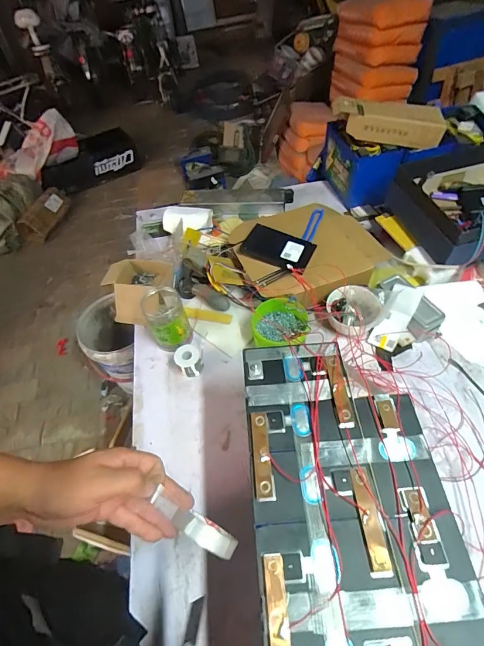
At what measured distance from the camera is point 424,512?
0.403m

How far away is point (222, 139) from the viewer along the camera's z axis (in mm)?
2658

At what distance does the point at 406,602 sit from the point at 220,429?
408 mm

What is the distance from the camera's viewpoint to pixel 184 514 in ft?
1.393

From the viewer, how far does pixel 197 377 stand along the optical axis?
2.547ft

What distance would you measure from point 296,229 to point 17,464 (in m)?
0.748

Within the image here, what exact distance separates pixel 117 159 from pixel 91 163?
18.5 cm

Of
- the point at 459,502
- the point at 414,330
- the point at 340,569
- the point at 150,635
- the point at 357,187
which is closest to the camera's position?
the point at 340,569

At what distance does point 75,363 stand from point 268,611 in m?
1.637

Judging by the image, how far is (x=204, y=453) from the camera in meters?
0.683

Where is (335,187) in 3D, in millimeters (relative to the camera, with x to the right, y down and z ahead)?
(293, -425, 1118)

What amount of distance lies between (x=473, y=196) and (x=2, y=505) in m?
1.087

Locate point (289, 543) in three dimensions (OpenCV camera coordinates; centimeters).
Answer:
(5.2, 24.5, 39.6)

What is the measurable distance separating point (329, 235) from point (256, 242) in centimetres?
18.7

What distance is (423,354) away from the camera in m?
0.756

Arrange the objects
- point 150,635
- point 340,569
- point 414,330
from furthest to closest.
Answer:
point 414,330 → point 150,635 → point 340,569

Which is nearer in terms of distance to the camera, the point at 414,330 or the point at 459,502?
the point at 459,502

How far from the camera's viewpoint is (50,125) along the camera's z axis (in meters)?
2.332

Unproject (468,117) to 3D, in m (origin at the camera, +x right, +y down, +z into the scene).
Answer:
(0.641, -0.581, 1.009)

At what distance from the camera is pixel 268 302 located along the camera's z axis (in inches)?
30.83

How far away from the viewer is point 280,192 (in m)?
1.055

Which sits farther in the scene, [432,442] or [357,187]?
[357,187]

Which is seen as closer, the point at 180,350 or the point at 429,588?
the point at 429,588
